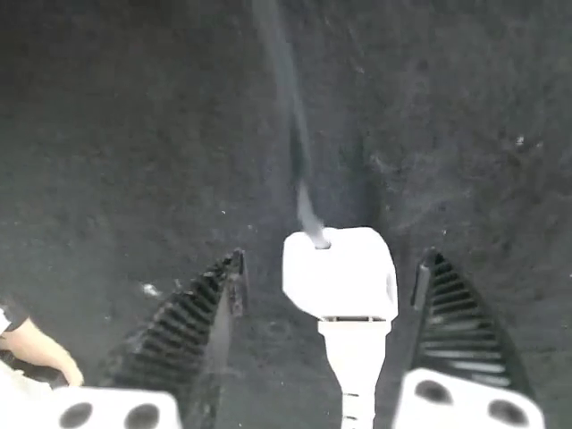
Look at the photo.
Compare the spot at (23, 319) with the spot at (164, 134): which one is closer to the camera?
the spot at (164, 134)
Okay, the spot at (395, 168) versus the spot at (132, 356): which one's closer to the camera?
the spot at (132, 356)
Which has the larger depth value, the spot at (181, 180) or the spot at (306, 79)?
the spot at (181, 180)
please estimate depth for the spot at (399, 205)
about 5.4 in
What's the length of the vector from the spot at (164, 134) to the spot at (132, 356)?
about 2.9 in
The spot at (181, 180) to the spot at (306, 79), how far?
about 2.2 in
